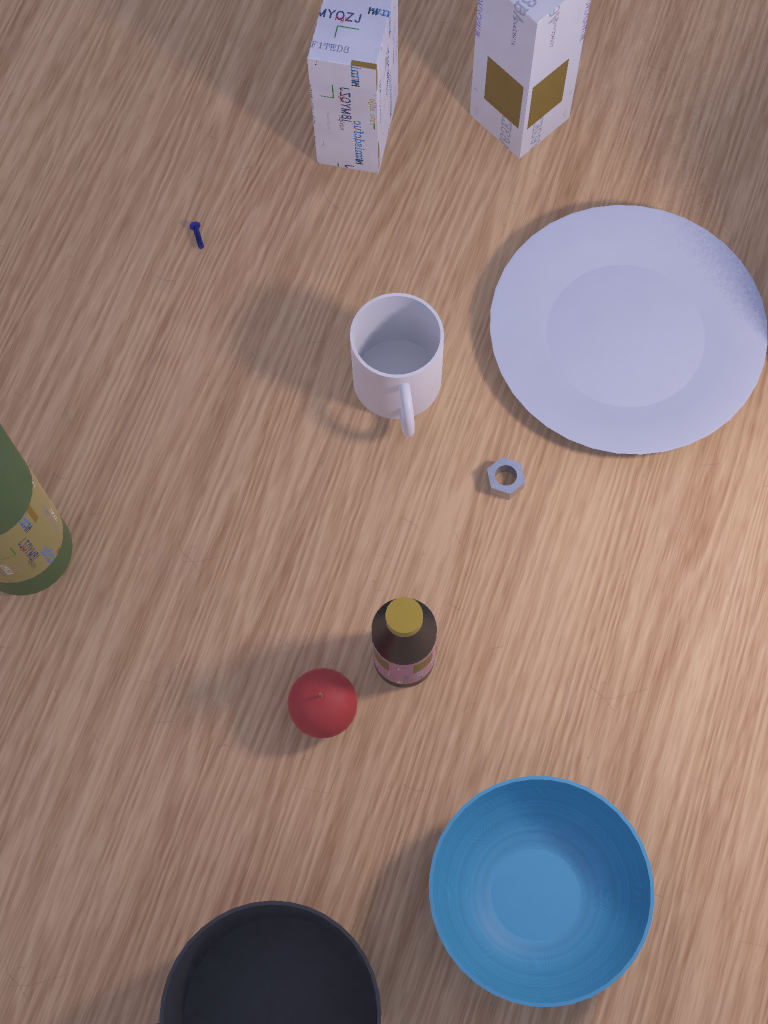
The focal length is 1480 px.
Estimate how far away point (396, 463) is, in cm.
138.3
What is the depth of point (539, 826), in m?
1.258
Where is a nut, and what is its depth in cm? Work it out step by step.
Pixel: (509, 468)
Edge pixels: (486, 472), (524, 484)
Span in the image = √((524 − 486)² + (484 − 472)²) = 40 px
True span ≈ 3.7 cm
Distance = focal length × true span / span in the image = 1480 × 3.7 / 40 = 136.9 cm
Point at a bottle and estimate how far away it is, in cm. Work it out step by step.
Pixel: (404, 642)
Edge pixels: (372, 642), (435, 642)
Span in the image = 435 − 372 = 63 px
True span ≈ 5.2 cm
Distance = focal length × true span / span in the image = 1480 × 5.2 / 63 = 122.2 cm
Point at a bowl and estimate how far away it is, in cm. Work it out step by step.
Pixel: (541, 891)
Edge pixels: (541, 776), (541, 1006)
Span in the image = 1006 − 776 = 230 px
True span ≈ 18.1 cm
Distance = focal length × true span / span in the image = 1480 × 18.1 / 230 = 116.5 cm
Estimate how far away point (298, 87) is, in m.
1.523
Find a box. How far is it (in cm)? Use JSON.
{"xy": [354, 81], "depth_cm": 135.0}
